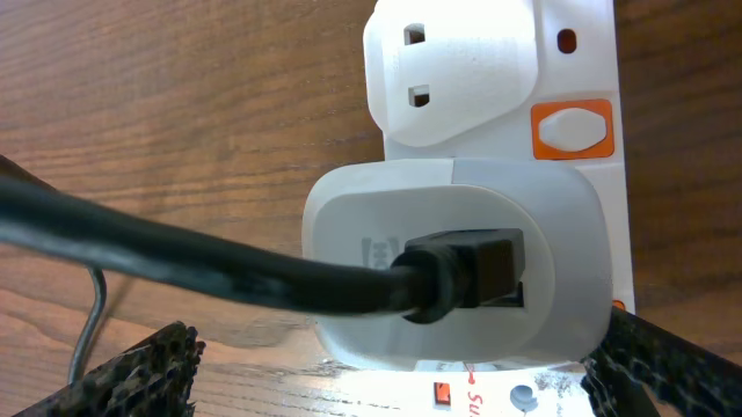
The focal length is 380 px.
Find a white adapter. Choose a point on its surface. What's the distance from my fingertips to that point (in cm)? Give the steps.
Where the fingertips would meet: pixel (366, 344), depth ≈ 9.5 cm
White adapter: pixel (493, 71), depth ≈ 10.0 cm
Ahead = object depth - fingertip depth = 10.0 - 9.5 = 0.5 cm
Right of the fingertips ≈ 3.4 cm
Down from the fingertips ≈ -7.1 cm
Distance = √(ahead² + right² + down²) = √(0.5² + 3.4² + (-7.1)²) = 7.9 cm
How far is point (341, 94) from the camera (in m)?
0.15
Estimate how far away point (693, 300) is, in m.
0.11
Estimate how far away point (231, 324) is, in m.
0.17
